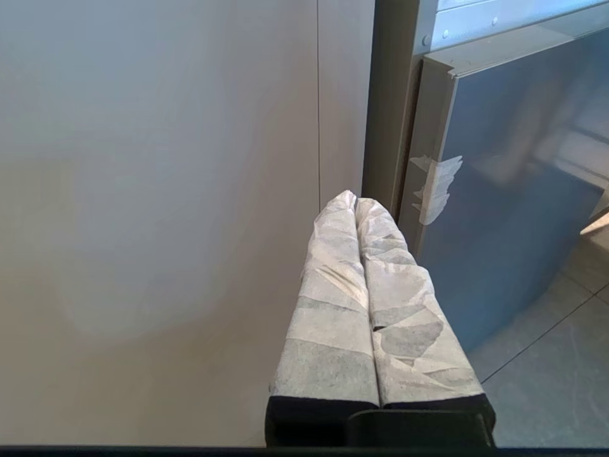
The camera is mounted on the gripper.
Operator: Identify whichever of point (x=256, y=110) and point (x=595, y=30) lies farther from the camera. Format: JSON
Robot: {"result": "point (x=595, y=30)"}
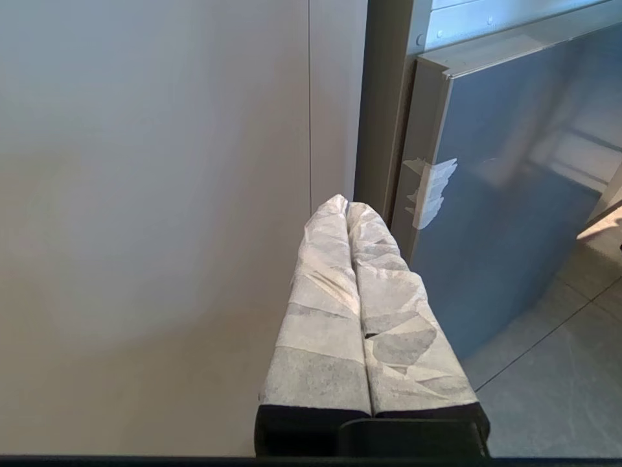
Operator: Identify whichever of point (x=473, y=231) and point (x=43, y=399) lies farther from the camera. Format: JSON
Robot: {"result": "point (x=473, y=231)"}
